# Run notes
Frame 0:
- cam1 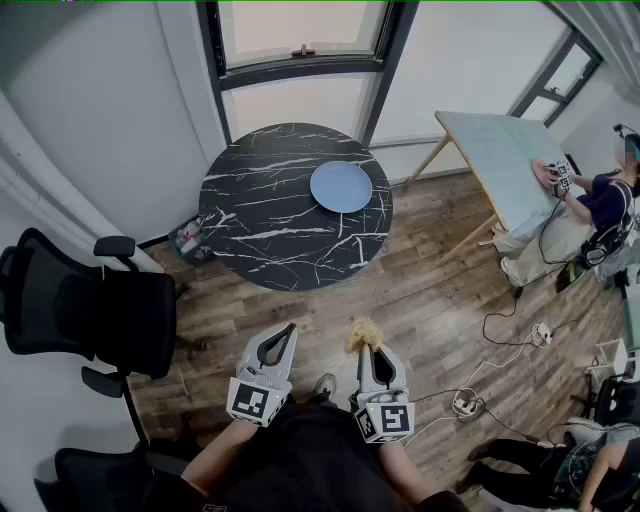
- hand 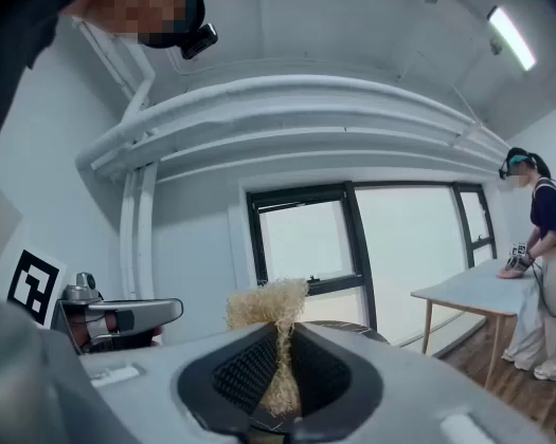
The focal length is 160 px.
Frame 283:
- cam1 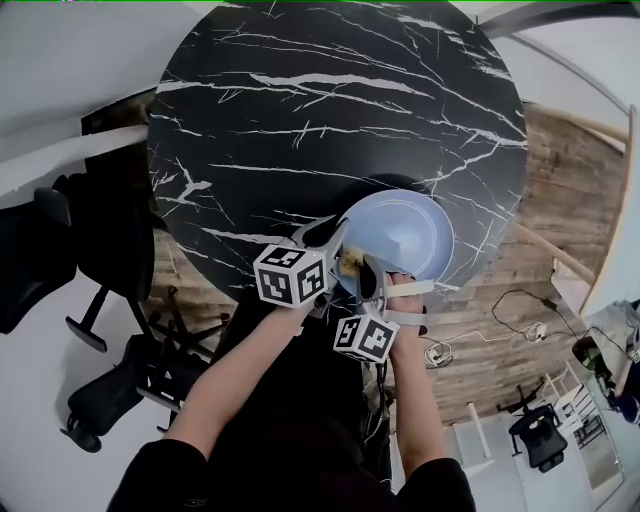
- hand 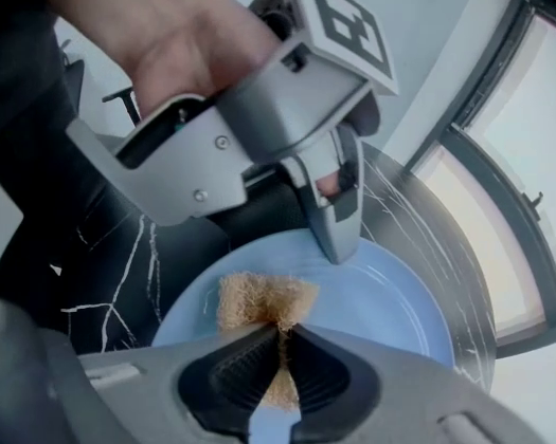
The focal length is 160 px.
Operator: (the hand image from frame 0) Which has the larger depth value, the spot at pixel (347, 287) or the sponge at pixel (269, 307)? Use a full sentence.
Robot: Of the spot at pixel (347, 287) and the sponge at pixel (269, 307), the camera is farther from the spot at pixel (347, 287).
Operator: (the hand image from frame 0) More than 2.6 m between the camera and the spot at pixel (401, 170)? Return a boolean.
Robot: False
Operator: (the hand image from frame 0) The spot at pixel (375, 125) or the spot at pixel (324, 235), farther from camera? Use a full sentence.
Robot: Comparing the spot at pixel (375, 125) with the spot at pixel (324, 235), the object at greater depth is the spot at pixel (324, 235).
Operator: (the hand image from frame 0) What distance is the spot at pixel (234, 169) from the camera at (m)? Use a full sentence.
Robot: The camera is separated from the spot at pixel (234, 169) by 1.17 m.
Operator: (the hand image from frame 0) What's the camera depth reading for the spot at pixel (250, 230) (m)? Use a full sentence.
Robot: The distance between the camera and the spot at pixel (250, 230) comes out to 1.30 m.
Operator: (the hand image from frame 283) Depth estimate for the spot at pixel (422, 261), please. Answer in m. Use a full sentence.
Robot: From where the picture was taken, the spot at pixel (422, 261) is about 0.18 m away.
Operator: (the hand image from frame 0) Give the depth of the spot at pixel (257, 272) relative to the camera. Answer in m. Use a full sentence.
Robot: Along the camera's viewing axis, the spot at pixel (257, 272) is 1.23 m out.
